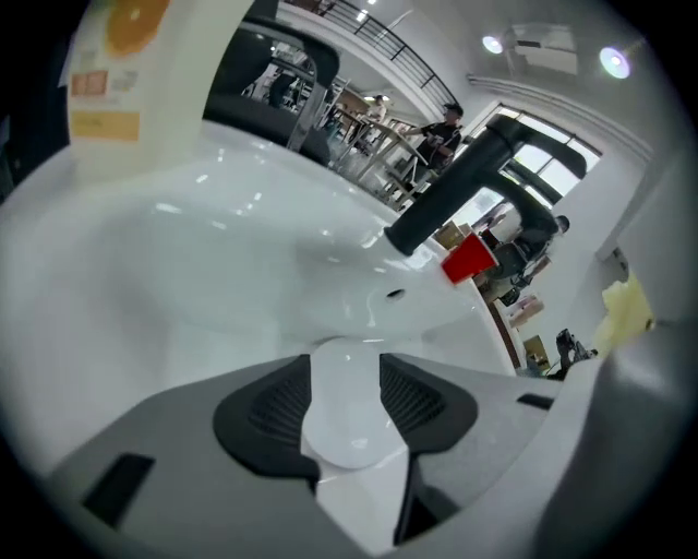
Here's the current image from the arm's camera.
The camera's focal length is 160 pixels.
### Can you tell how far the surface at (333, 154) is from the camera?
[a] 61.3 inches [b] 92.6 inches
[b] 92.6 inches

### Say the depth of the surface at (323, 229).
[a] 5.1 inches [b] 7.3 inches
[a] 5.1 inches

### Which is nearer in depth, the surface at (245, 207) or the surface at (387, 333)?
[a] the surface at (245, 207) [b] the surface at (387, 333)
[a] the surface at (245, 207)

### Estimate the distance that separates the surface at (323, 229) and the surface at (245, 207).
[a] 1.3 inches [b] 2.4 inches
[b] 2.4 inches

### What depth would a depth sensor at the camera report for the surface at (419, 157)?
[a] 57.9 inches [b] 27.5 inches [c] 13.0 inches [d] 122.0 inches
[a] 57.9 inches

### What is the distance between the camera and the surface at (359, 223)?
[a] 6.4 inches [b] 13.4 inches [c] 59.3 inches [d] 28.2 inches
[a] 6.4 inches

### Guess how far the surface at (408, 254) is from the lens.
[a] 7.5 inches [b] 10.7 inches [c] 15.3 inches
[a] 7.5 inches

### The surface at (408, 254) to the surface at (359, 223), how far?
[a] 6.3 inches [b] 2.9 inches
[b] 2.9 inches

